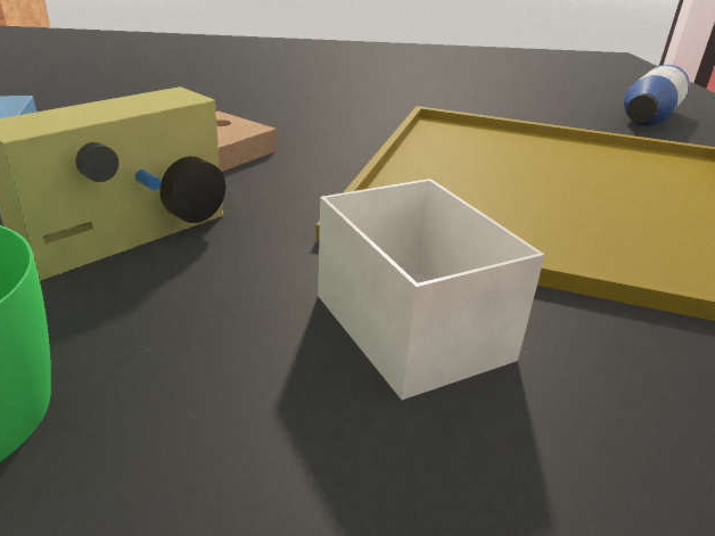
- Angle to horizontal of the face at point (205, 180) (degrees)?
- ~90°
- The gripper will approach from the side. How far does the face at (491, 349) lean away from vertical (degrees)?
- ~0°
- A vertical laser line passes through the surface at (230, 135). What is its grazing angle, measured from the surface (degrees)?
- ~89°
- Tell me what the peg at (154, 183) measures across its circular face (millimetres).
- ~8 millimeters
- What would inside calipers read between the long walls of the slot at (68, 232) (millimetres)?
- ~6 millimeters
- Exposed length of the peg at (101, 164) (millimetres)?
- ~9 millimeters
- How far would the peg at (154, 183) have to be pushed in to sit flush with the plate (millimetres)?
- ~16 millimeters
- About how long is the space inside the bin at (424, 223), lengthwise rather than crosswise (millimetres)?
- ~94 millimeters
